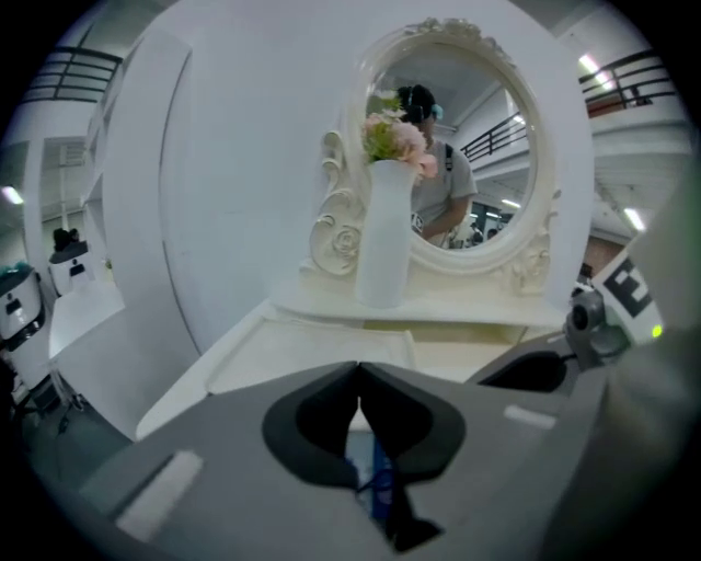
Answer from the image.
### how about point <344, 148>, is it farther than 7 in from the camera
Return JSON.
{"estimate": true}

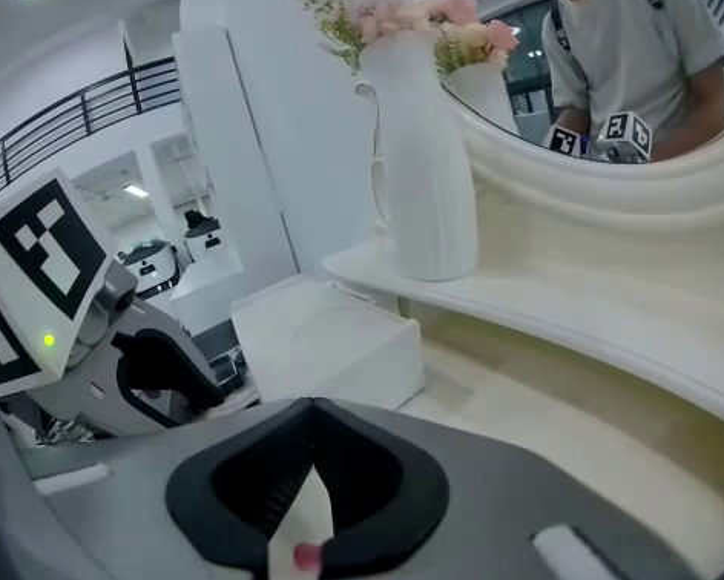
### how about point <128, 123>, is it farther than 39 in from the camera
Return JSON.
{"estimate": true}

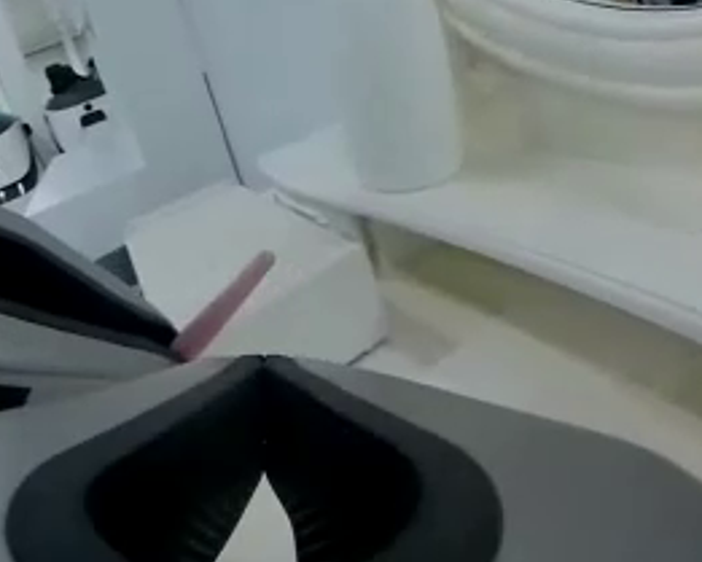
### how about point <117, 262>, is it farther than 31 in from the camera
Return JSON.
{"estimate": false}

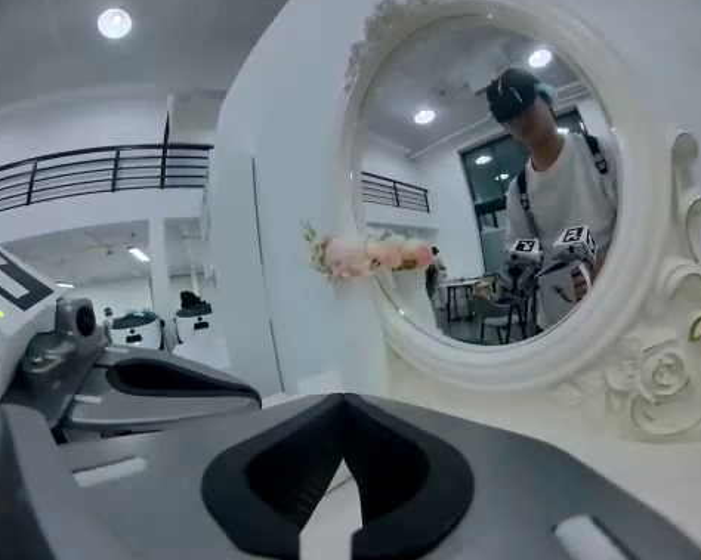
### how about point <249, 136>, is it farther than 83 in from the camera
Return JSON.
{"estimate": false}

